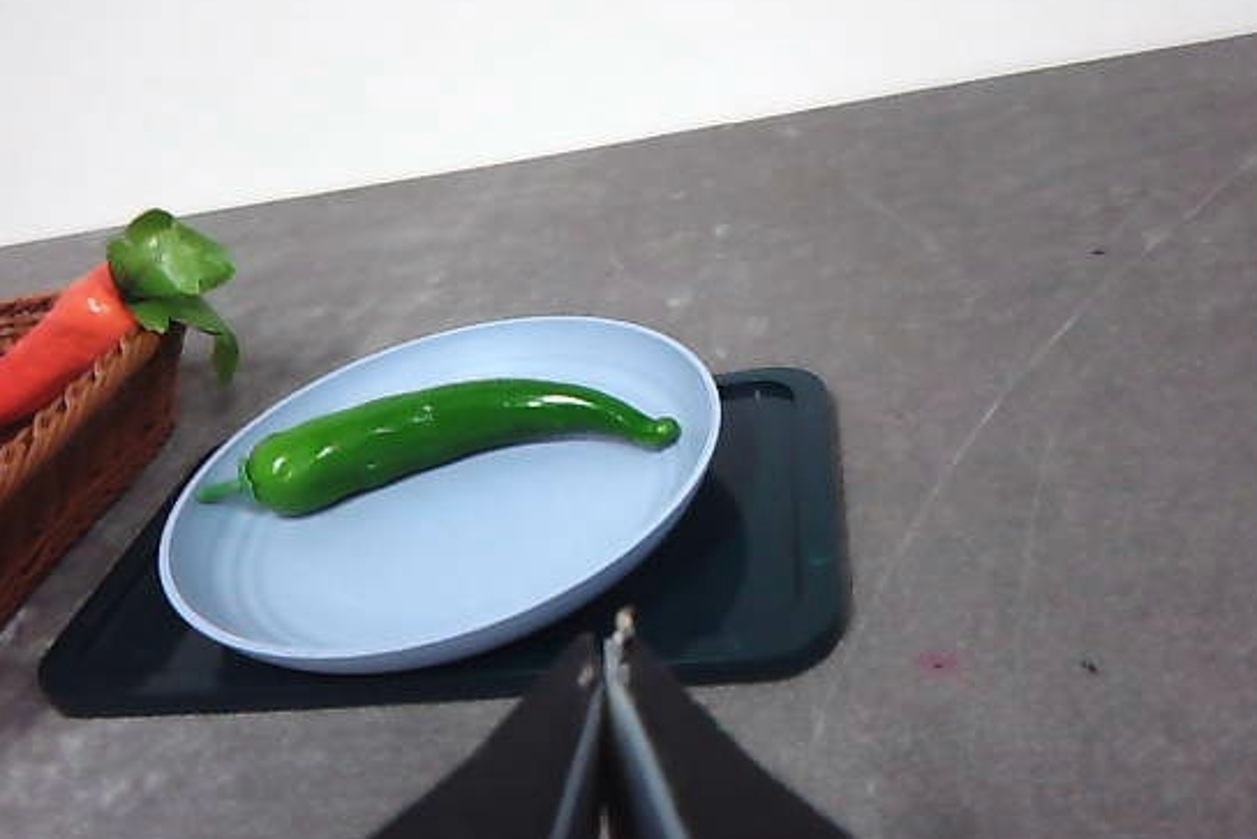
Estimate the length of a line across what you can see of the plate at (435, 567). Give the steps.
Real size ≈ 19.2 cm
Edges: (166, 598), (718, 397)
Size in pixels = √((718 − 166)² + (598 − 397)²) = 587 px
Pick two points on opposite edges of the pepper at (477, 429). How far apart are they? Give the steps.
Real size ≈ 14.5 cm
Edges: (240, 474), (624, 402)
Size in pixels = √((624 − 240)² + (474 − 402)²) = 391 px
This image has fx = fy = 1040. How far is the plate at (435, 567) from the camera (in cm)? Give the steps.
Distance from the camera = focal length × real size ÷ size in pixels = 1040 × 19.2 ÷ 587 = 34.0 cm
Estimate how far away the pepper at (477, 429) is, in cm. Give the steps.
Distance from the camera = focal length × real size ÷ size in pixels = 1040 × 14.5 ÷ 391 = 38.6 cm
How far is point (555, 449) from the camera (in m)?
0.40
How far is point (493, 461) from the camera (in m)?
0.41
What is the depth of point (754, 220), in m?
0.57
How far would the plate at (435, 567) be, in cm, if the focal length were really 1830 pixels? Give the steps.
Distance from the camera = focal length × real size ÷ size in pixels = 1830 × 19.2 ÷ 587 = 59.9 cm
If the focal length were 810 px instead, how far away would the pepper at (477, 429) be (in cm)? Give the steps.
Distance from the camera = focal length × real size ÷ size in pixels = 810 × 14.5 ÷ 391 = 30.0 cm
